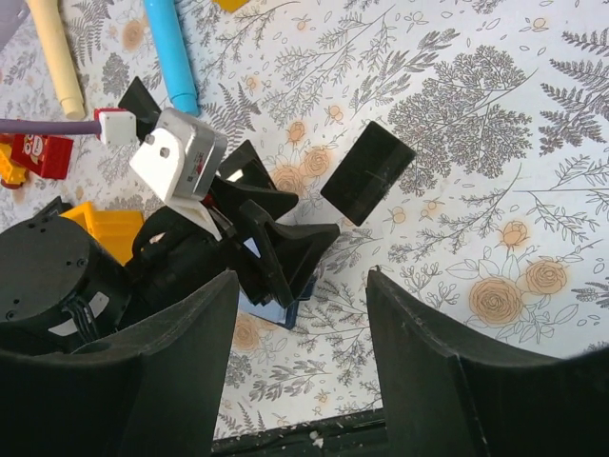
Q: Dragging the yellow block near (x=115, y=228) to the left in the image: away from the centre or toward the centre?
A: away from the centre
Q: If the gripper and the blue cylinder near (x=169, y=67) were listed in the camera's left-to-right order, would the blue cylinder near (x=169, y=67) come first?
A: yes
